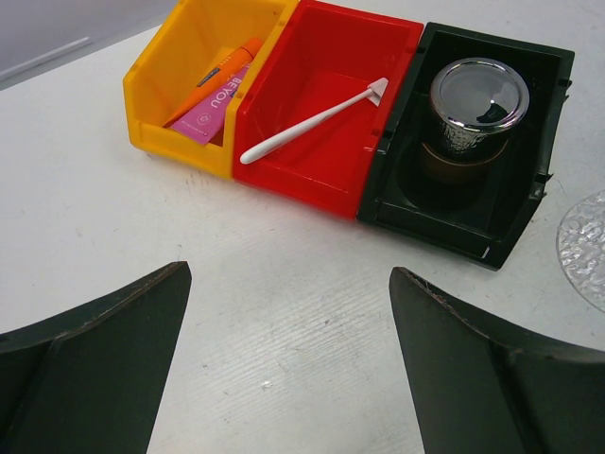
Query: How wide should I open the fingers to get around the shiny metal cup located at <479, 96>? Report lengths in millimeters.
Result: My estimate is 59 mm.
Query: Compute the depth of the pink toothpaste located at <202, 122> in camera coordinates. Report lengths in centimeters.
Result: About 35.5 cm from the camera.
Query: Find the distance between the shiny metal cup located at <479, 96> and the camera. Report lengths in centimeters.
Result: 25.0 cm or so.
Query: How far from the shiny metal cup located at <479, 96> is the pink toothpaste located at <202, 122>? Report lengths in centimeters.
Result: Somewhere around 24.0 cm.
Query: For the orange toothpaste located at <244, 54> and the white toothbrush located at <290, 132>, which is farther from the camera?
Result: That would be the orange toothpaste.
